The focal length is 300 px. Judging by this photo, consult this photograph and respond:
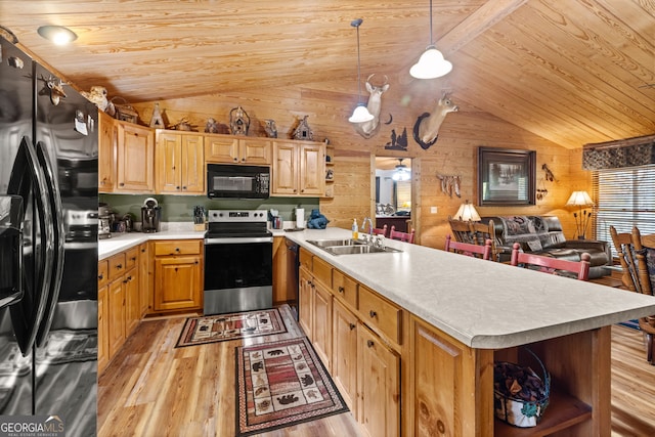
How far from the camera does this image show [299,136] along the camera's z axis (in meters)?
4.04

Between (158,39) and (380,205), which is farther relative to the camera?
(380,205)

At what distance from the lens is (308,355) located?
2.48 metres

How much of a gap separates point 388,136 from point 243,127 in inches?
89.2

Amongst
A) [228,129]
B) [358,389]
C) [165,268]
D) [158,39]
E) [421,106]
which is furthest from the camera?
[421,106]

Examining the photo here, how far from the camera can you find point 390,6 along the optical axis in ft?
9.20

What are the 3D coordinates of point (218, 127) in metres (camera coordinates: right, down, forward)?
(-1.39, -1.16, 3.87)

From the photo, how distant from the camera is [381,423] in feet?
4.22

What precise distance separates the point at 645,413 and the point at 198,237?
3.71m

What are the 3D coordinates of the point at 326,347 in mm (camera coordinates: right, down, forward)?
(-3, 873, 2053)

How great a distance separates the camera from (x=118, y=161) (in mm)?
3123

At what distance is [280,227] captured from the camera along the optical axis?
407 centimetres

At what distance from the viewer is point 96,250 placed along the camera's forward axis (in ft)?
4.70

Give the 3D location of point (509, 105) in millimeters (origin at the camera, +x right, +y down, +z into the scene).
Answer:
(3018, -1870, 5039)

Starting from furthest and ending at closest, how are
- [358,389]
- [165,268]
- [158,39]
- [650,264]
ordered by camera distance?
[165,268] > [158,39] > [650,264] > [358,389]

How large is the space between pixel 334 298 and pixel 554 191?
5.99m

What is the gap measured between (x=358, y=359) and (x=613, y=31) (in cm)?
424

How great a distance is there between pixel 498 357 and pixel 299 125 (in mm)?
3613

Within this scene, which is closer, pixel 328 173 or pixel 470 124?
pixel 328 173

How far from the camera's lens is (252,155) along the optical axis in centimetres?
374

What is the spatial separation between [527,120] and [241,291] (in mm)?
5494

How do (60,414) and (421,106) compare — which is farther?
(421,106)

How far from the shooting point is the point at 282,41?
2.94 m
